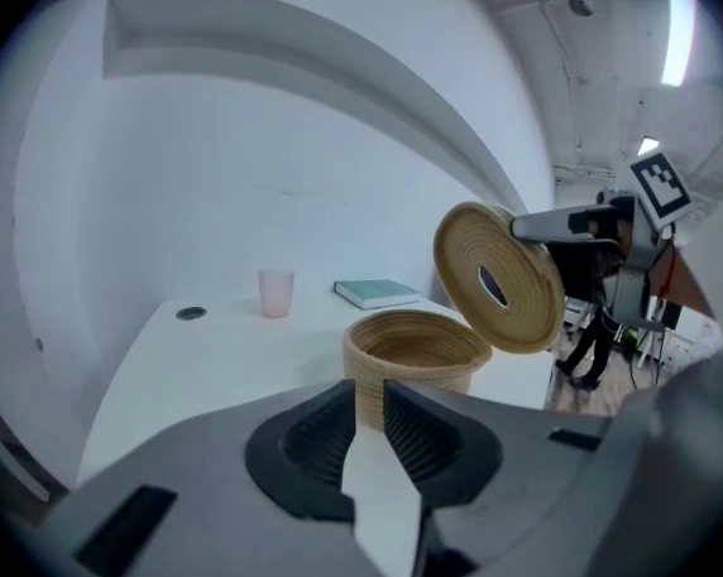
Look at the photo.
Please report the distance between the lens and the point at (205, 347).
0.263m
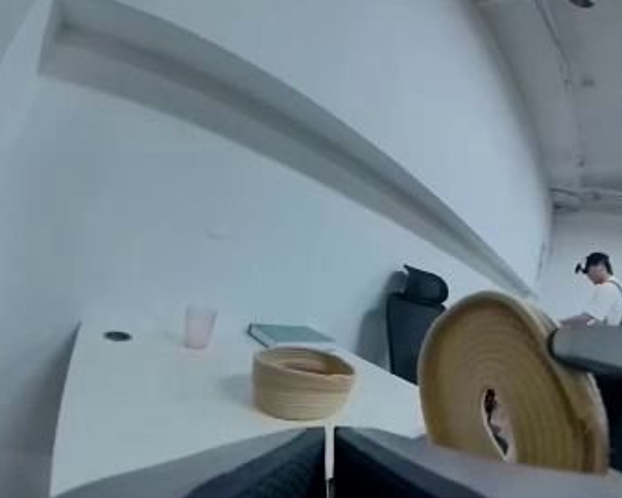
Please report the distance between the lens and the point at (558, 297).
3.653m
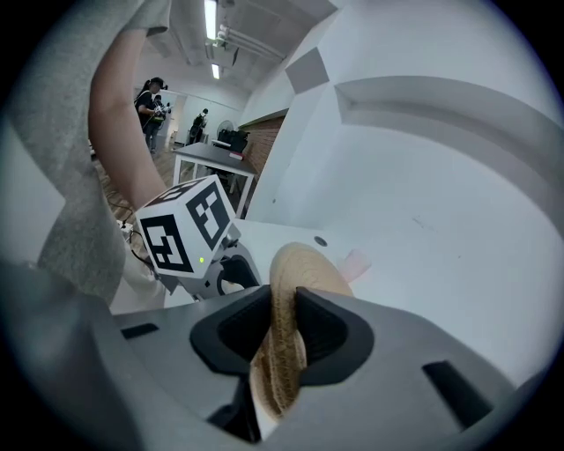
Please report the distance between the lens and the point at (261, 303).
0.088m
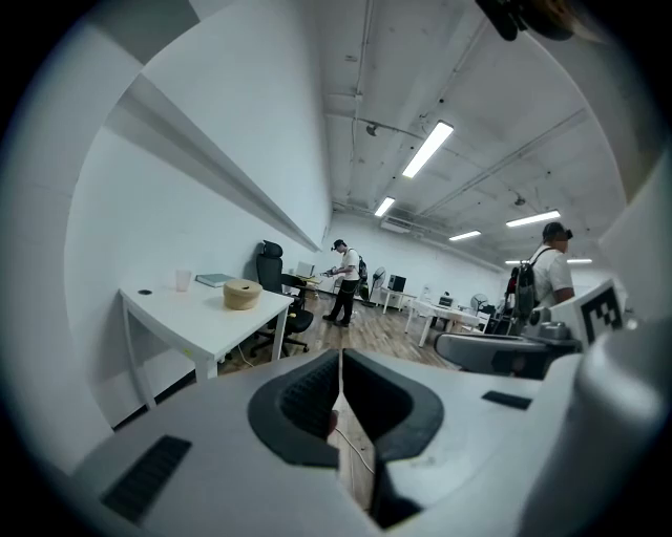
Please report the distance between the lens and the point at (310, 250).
4.562m
